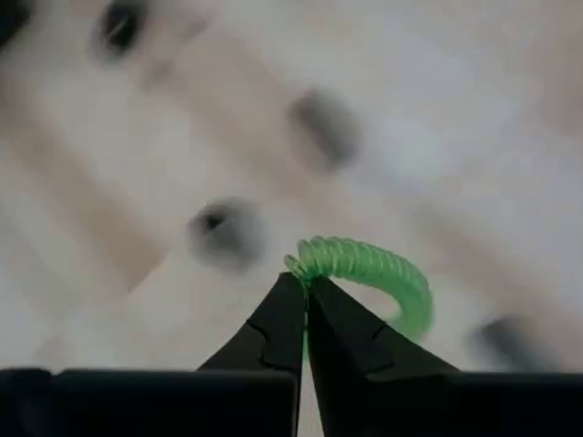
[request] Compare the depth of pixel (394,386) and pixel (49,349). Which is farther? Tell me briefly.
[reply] Of pixel (394,386) and pixel (49,349), the one with the larger depth is pixel (49,349).
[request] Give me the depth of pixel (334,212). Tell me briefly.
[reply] Along the camera's viewing axis, pixel (334,212) is 294 millimeters out.
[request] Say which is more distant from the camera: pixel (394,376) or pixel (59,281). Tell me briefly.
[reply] When pixel (394,376) and pixel (59,281) are compared by camera distance, the farther is pixel (59,281).
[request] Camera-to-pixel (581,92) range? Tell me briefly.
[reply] In camera coordinates, pixel (581,92) has a depth of 287 millimeters.
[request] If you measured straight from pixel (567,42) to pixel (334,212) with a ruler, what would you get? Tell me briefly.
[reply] Between pixel (567,42) and pixel (334,212), the distance is 204 millimeters.
